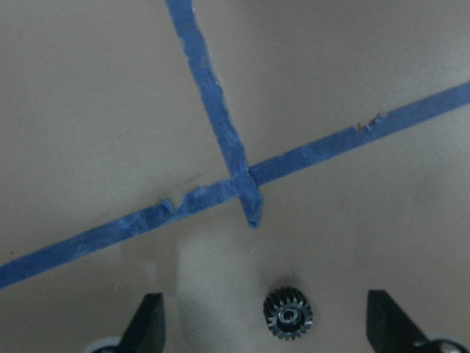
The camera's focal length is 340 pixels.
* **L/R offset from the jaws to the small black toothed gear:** Right by 1.2 cm.
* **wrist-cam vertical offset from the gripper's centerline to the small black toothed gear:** Down by 0.6 cm.
